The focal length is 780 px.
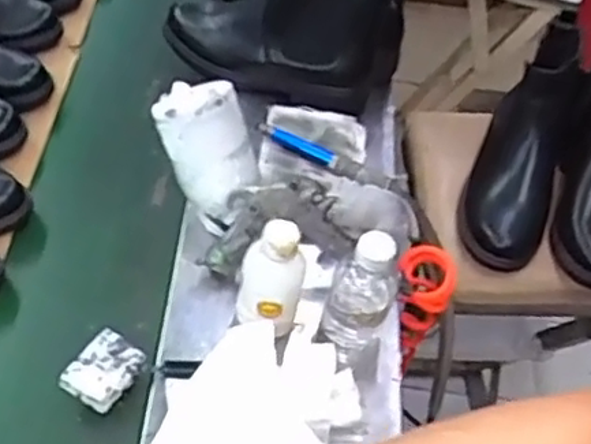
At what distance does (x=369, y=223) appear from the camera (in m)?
0.817

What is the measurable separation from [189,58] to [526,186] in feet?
1.419

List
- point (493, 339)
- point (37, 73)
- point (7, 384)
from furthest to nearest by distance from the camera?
point (493, 339) → point (37, 73) → point (7, 384)

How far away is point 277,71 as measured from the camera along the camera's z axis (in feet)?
3.124

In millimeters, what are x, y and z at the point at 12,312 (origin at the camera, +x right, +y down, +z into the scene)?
(-297, 95, 795)

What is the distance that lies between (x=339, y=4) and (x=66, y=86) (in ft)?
1.217

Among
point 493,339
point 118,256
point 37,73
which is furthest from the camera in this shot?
point 493,339

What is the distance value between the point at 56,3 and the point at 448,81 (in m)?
1.153

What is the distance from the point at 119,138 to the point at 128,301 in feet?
0.797

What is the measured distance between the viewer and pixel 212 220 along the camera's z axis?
0.813 m

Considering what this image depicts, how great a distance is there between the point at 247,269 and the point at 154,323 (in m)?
0.157

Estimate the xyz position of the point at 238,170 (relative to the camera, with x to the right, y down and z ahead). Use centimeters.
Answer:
(-5.8, -5.1, 76.9)

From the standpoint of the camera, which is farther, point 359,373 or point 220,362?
point 359,373

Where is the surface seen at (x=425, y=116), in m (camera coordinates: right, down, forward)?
(0.168, -0.137, 1.048)

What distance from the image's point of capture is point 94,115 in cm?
100.7

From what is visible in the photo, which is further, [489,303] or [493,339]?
[493,339]

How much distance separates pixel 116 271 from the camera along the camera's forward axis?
2.766ft

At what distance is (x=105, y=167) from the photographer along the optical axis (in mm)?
936

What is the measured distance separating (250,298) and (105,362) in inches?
5.67

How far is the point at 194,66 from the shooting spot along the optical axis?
0.978 m

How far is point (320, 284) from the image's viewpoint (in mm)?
880

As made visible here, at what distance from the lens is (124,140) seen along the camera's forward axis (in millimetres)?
963

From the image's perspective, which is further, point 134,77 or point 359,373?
point 134,77
